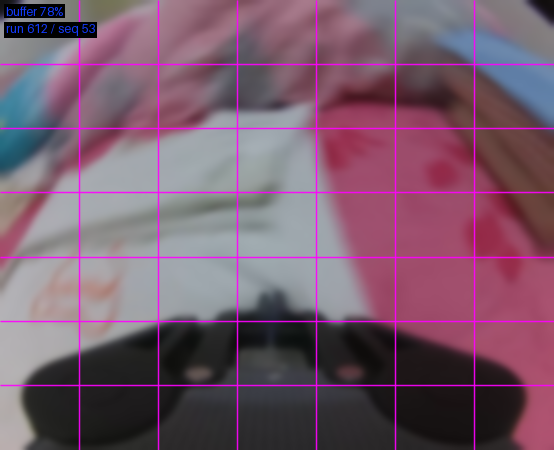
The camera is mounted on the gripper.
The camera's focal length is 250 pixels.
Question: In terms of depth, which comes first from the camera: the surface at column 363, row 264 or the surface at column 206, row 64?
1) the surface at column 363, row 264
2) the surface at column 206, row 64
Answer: 1

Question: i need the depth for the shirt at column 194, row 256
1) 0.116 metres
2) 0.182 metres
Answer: 2

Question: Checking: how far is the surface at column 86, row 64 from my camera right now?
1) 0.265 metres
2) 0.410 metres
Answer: 2

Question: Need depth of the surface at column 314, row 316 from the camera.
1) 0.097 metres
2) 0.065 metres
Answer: 1

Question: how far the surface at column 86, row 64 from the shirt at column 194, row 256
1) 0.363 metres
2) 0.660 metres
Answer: 2

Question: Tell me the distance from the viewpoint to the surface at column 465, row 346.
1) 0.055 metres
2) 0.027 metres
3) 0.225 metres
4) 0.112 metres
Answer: 4

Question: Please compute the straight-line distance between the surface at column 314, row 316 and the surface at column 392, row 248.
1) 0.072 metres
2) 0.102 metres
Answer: 2

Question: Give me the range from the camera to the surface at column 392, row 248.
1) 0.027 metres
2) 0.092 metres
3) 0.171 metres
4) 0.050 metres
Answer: 3

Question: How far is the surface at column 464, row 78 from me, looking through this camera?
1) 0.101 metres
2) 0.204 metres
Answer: 2

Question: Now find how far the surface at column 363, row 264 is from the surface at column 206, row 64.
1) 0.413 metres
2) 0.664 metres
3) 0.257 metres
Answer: 1

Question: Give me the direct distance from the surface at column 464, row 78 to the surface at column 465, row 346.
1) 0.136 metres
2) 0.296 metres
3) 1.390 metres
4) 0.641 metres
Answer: 2

